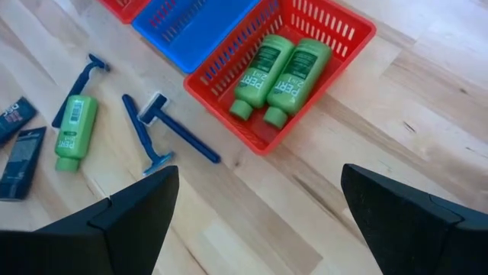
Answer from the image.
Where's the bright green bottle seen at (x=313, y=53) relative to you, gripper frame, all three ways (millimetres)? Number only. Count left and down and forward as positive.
(-59, -46, 167)
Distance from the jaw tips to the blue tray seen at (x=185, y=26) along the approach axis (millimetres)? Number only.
262
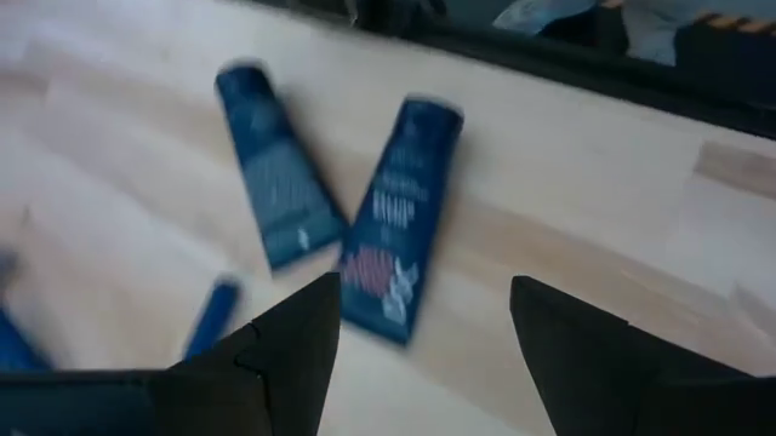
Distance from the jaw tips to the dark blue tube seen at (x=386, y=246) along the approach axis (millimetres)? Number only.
58
